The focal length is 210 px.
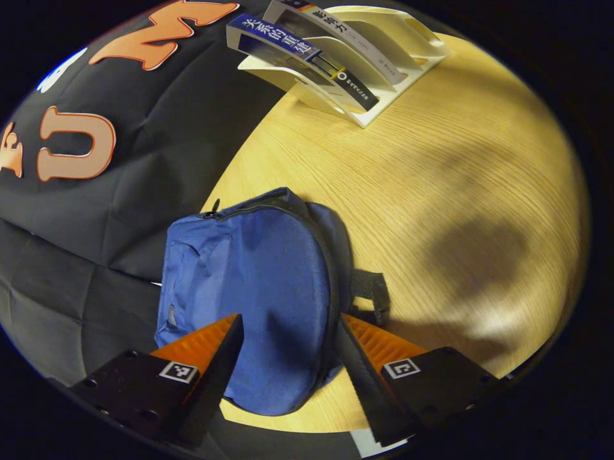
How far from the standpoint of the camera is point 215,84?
0.39 meters

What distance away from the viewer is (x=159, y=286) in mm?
603

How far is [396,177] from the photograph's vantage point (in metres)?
0.20

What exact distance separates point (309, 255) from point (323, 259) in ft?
0.04

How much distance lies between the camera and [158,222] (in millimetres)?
629

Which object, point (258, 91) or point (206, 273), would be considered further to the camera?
point (258, 91)

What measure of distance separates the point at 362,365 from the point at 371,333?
0.03m

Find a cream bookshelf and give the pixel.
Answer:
(398,55)

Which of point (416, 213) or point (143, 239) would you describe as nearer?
point (416, 213)

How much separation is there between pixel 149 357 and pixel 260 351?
0.400 ft

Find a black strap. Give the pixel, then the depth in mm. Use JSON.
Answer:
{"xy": [371, 294], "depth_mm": 164}

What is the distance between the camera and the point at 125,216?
510 millimetres

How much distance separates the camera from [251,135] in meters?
0.58

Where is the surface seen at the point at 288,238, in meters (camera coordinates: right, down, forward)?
(-0.017, 0.009, 0.180)

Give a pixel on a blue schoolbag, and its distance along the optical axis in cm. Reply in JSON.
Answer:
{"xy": [256, 287], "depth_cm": 18.9}

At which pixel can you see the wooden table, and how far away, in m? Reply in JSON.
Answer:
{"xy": [448, 191], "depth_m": 0.156}

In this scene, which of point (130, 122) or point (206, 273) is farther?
point (130, 122)

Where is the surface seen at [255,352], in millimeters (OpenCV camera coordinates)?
(-45, 133, 157)

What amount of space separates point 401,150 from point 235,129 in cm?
54.8

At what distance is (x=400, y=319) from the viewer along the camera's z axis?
148 millimetres

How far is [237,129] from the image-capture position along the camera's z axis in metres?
0.56
